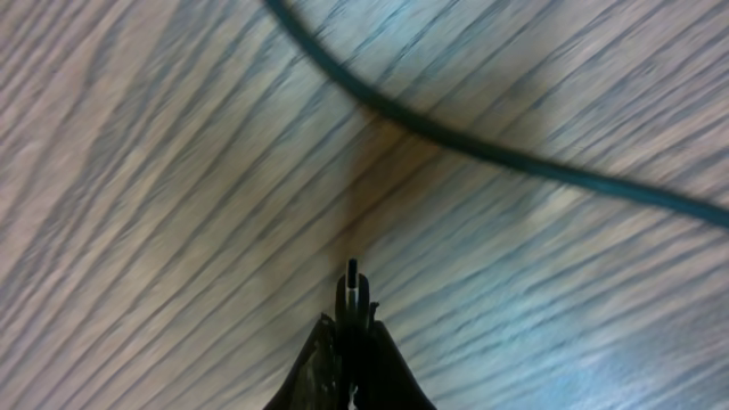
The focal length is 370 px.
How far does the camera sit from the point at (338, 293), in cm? Around 12.5 centimetres.
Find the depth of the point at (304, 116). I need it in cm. It's 11.3 centimetres away.
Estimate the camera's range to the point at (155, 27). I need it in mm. It's roughly 111 millimetres from the lens.
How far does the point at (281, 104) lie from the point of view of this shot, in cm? Estimated at 11.3 centimetres.
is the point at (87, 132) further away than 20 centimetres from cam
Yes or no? no
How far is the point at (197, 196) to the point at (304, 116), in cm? Just about 4.6 centimetres.
